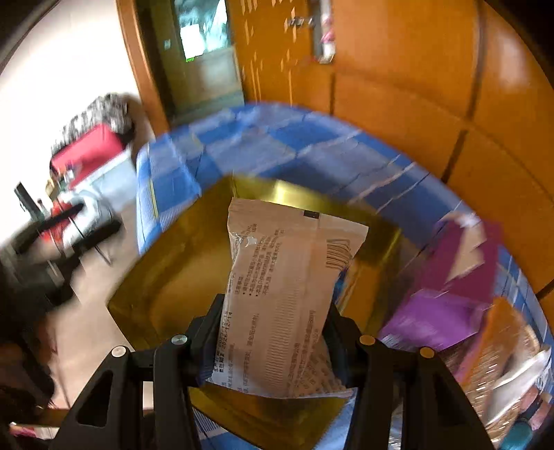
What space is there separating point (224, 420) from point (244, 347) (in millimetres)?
134

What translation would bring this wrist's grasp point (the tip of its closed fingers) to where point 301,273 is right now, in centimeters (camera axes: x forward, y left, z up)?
(-3.6, -1.2, 2.2)

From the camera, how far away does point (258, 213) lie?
0.418 feet

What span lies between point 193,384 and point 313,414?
0.572ft

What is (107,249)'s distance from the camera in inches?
40.60

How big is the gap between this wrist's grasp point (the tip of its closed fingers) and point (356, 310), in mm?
143

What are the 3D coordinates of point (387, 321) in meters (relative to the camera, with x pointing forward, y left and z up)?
(0.167, -0.106, -0.074)

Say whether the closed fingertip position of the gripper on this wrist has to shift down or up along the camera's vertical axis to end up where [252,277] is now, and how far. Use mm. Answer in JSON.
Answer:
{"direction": "up", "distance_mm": 20}

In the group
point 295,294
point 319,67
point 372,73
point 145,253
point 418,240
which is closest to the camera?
point 295,294

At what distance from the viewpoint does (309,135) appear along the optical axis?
484 millimetres

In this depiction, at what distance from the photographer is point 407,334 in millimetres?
145

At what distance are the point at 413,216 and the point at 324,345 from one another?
312 millimetres

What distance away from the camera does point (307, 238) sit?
0.355ft

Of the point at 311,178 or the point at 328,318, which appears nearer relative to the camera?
the point at 328,318

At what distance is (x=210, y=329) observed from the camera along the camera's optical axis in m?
0.080

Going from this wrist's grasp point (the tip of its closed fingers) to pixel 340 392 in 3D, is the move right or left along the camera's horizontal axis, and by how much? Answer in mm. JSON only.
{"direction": "right", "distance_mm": 29}

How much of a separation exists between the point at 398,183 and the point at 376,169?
5.5 cm

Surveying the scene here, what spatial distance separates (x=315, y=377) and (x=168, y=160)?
57.2cm

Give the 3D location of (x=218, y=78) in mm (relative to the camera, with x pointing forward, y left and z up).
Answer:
(2575, 867, 2589)

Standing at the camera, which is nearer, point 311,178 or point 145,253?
point 145,253

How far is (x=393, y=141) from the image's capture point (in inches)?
16.96

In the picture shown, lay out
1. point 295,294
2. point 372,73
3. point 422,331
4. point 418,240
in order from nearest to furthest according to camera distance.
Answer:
point 295,294, point 422,331, point 418,240, point 372,73

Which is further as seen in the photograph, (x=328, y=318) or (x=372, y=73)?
(x=372, y=73)

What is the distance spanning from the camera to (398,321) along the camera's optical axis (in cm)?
14.7

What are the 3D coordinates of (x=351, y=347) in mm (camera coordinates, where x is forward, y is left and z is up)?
(71, -30, -40)

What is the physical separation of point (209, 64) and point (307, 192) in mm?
3502

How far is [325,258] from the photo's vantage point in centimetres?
9.9
